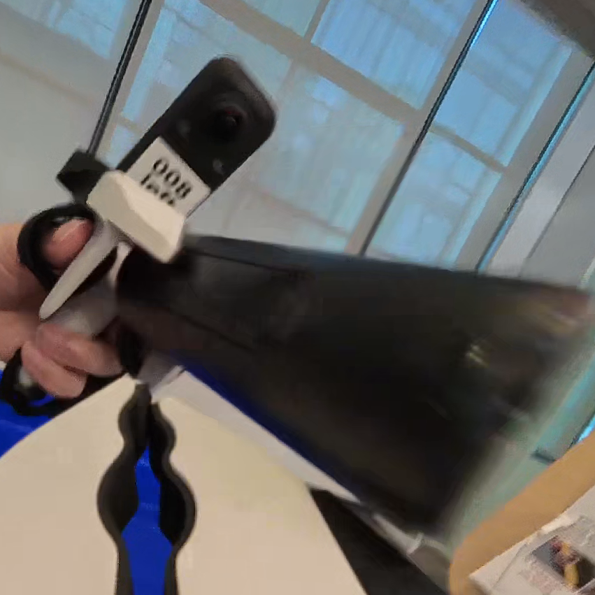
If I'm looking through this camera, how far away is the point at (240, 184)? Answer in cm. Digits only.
311
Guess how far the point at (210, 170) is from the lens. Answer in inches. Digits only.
12
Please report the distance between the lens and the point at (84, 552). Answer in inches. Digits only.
3
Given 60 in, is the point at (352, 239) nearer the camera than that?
No
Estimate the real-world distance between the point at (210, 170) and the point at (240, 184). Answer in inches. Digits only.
113
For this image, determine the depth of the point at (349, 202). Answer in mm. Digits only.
3376
